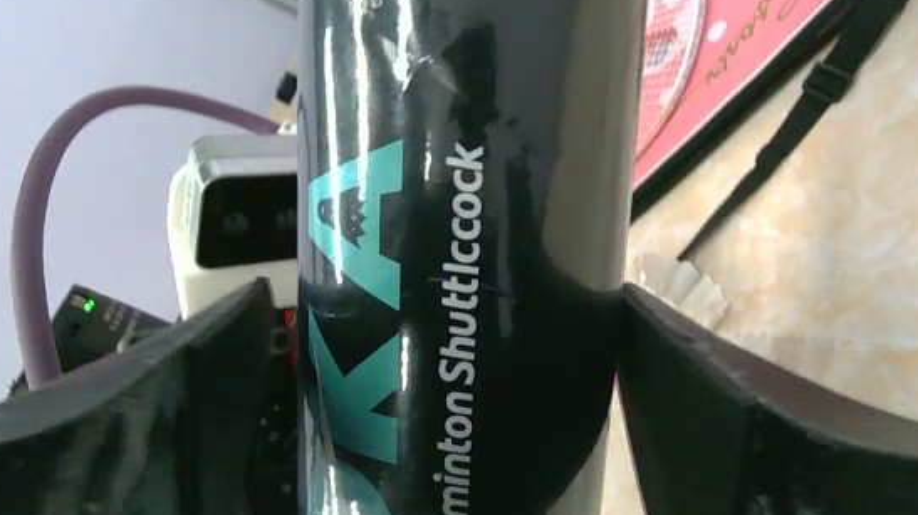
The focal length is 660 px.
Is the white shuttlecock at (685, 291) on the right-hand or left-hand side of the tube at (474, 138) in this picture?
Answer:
right
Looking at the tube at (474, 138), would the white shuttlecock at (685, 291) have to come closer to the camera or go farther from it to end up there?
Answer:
closer
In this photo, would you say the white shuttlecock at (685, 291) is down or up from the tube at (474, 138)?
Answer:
down
